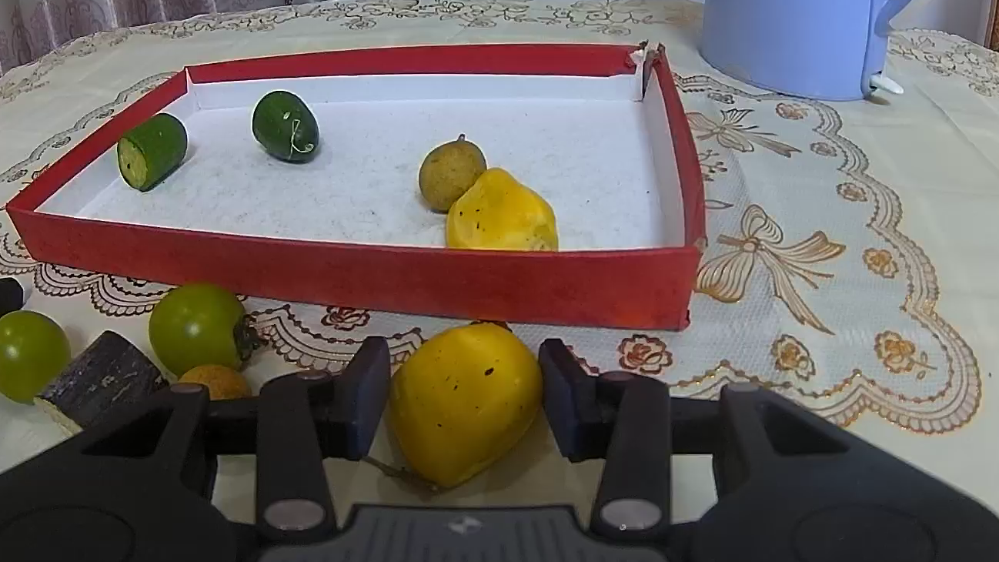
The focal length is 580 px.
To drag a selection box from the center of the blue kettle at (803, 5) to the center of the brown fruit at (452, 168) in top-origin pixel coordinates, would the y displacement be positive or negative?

positive

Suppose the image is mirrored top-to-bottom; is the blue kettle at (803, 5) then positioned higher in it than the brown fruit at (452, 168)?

no

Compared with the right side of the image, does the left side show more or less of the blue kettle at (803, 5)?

less

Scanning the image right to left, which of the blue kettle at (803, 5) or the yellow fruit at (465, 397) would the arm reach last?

the yellow fruit

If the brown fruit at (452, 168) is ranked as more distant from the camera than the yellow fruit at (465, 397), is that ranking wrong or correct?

correct

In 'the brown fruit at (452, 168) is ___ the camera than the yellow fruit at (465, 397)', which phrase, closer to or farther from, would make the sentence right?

farther from

